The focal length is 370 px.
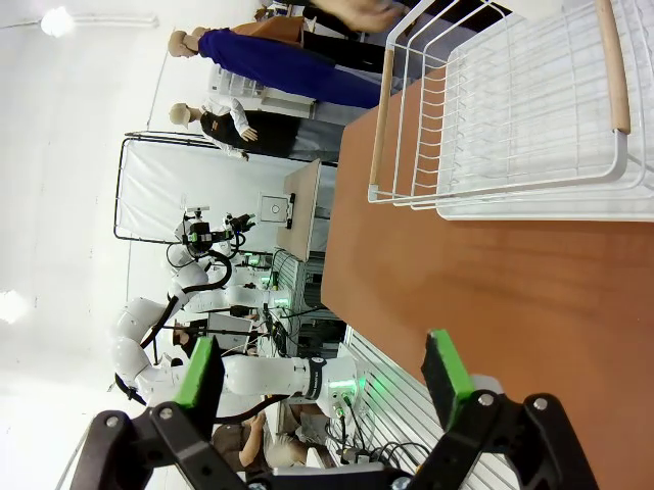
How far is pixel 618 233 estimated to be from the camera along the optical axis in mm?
294

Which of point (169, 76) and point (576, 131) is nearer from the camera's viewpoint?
point (576, 131)

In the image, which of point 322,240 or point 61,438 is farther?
point 61,438

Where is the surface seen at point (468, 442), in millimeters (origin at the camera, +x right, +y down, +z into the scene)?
(37, 50, 84)

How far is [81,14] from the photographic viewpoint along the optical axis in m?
2.789

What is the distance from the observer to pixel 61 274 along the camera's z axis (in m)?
3.243

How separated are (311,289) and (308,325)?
25.7 centimetres

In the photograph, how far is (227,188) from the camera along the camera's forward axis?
331.4cm

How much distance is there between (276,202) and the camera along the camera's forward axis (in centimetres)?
265.7

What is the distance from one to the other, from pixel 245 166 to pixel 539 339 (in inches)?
127.05

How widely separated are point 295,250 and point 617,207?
6.827ft

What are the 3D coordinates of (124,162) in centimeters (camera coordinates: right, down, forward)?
(-189.1, -83.2, 301.7)

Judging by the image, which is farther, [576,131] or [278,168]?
[278,168]

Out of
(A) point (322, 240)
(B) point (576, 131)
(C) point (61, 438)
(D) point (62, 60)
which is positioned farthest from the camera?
(D) point (62, 60)

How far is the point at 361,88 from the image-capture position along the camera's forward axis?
207.1cm

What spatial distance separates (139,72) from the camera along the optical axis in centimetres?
315.8

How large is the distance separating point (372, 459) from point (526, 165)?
81.1 cm

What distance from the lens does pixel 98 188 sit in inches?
127.55

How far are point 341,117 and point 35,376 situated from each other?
180.73 inches

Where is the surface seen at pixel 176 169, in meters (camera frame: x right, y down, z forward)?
(-1.394, -0.758, 3.161)

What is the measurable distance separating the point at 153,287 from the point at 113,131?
1680mm

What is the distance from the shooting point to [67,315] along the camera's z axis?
3.330 meters

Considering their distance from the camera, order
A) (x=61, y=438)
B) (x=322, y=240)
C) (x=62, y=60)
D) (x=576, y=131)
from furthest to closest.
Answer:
(x=62, y=60) > (x=61, y=438) > (x=322, y=240) > (x=576, y=131)
